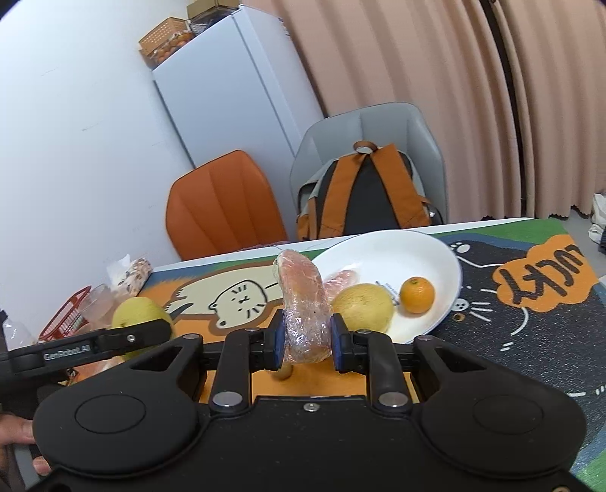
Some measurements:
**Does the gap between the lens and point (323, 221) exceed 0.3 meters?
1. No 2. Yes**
2

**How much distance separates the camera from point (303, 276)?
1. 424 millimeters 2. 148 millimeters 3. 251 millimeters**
2

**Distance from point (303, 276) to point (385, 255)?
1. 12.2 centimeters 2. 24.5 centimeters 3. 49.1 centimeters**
2

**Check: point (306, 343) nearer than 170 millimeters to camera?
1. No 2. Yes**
2

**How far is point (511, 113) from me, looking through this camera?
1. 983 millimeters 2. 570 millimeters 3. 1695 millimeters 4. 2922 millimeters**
1

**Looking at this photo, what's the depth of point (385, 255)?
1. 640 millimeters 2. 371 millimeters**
2

